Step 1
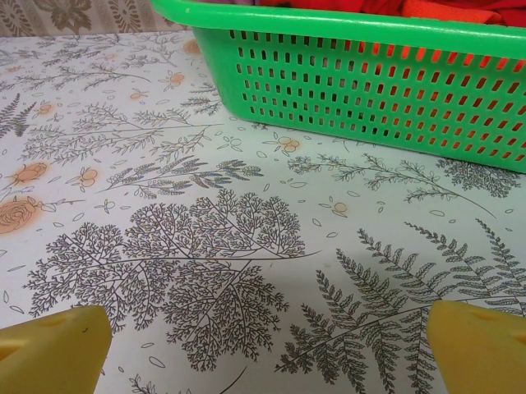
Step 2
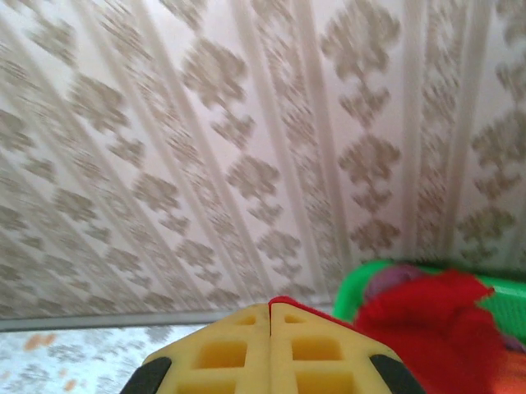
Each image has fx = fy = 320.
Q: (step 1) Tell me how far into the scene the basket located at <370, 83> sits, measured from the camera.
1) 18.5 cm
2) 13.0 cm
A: 1)
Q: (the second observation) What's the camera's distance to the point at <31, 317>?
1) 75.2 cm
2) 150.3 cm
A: 1)
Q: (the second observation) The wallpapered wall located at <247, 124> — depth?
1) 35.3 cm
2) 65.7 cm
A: 1)
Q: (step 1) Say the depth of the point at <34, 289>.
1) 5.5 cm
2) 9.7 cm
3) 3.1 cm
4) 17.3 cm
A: 4)
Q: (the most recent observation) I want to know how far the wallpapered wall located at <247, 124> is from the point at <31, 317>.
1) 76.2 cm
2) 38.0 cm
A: 1)
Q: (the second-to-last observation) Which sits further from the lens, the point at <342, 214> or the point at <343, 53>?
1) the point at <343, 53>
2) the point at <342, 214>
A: 2)
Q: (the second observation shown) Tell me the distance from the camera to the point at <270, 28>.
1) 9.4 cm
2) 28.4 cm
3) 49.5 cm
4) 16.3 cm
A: 2)
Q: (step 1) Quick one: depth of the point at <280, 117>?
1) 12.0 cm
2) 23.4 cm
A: 2)
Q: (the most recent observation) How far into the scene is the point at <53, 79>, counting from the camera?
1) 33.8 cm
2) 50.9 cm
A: 1)
